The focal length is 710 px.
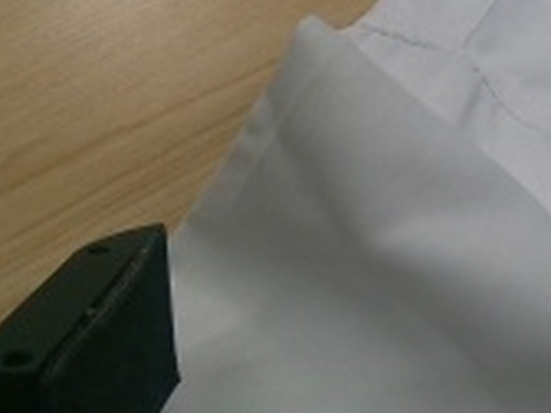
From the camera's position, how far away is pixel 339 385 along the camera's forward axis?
0.109 m

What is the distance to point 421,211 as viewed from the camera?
0.093 metres

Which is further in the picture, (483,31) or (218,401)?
(483,31)

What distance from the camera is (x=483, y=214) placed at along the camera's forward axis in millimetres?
92

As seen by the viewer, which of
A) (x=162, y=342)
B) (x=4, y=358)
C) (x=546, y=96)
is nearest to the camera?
(x=4, y=358)

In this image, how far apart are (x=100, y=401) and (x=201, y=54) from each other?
0.097 meters

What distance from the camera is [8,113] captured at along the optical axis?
152 millimetres

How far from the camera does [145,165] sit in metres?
0.142

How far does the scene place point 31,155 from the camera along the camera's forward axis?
145 mm

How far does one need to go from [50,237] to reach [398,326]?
0.230 feet

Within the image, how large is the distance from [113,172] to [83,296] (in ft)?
0.223

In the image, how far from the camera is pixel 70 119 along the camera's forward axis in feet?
0.490

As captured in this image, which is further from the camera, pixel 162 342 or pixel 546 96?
pixel 546 96

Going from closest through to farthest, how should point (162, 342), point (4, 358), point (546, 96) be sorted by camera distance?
point (4, 358) < point (162, 342) < point (546, 96)

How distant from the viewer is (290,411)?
0.112 metres

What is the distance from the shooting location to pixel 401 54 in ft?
0.465

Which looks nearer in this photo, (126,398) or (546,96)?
(126,398)

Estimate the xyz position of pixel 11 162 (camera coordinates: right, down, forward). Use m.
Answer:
(-0.051, -0.008, 0.145)

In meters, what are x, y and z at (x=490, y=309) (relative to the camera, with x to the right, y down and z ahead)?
(0.028, 0.013, 0.090)

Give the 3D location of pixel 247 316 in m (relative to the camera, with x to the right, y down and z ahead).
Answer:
(-0.004, 0.017, 0.112)

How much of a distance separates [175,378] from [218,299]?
23 millimetres

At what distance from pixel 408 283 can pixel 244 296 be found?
31 millimetres

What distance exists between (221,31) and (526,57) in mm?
65
